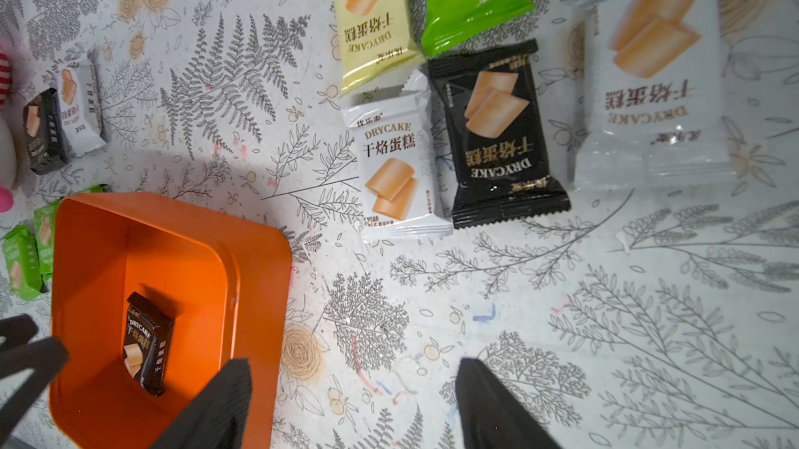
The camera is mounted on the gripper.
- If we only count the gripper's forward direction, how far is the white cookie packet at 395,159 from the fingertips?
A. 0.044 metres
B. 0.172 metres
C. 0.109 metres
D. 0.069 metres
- C
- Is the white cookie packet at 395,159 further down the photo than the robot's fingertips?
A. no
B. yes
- A
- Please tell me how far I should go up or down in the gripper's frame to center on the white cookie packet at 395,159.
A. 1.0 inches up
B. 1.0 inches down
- A
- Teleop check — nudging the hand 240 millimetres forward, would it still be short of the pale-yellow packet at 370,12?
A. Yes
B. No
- B
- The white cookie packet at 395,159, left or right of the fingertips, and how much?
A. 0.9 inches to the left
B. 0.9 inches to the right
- B
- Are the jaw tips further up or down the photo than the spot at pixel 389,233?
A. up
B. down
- B
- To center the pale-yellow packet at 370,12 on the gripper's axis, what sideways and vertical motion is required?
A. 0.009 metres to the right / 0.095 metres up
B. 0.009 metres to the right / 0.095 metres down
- A
